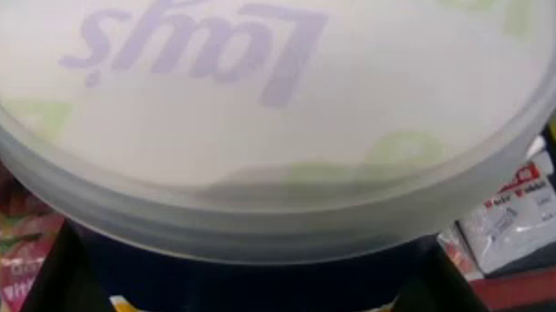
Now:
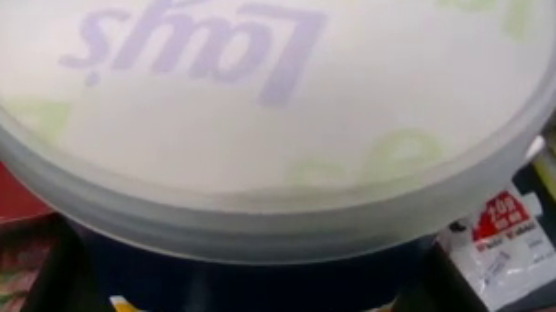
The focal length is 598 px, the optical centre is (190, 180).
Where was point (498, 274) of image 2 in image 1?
[505, 230]
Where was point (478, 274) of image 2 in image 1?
[484, 230]
